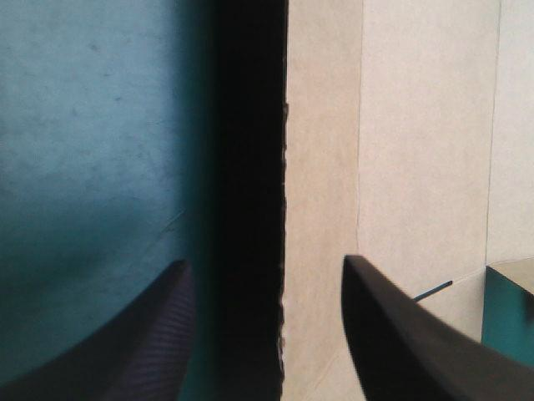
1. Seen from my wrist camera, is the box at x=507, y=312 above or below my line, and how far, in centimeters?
Nudge it 16.2 cm down.
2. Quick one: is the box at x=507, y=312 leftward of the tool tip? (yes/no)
no
